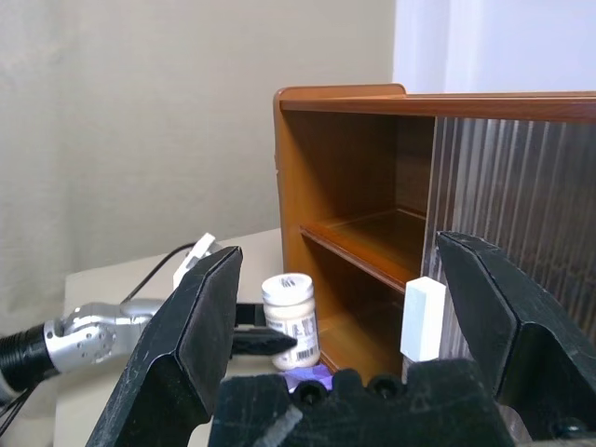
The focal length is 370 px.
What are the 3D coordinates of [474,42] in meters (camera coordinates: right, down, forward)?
(0.369, -0.374, 0.732)

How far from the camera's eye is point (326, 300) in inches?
18.57

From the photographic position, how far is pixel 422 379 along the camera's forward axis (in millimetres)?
61

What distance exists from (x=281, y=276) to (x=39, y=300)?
2.055 ft

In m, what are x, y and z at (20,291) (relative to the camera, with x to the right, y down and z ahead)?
(-0.547, 0.132, 0.727)

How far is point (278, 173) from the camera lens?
40.0 cm

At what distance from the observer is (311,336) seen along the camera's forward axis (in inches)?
14.95

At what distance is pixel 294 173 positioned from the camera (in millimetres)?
402

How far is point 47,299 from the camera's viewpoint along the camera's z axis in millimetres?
752

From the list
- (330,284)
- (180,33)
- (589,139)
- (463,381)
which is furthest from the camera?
(180,33)

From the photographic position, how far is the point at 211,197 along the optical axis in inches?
33.14

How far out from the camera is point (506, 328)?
70 mm

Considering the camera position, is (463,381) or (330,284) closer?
(463,381)

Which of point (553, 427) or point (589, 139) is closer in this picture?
point (553, 427)

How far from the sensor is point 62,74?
2.172ft

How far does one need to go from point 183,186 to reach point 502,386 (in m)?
0.798

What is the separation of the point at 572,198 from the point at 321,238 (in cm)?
24.3

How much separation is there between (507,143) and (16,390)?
1.422 feet

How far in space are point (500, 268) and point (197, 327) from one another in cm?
6.7

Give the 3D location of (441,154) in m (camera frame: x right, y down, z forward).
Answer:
(0.094, -0.045, 0.229)

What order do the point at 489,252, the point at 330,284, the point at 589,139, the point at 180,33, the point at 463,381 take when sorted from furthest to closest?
the point at 180,33 → the point at 330,284 → the point at 589,139 → the point at 489,252 → the point at 463,381

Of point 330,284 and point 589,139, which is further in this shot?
point 330,284

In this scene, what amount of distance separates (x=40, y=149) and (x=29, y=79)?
12.3 centimetres
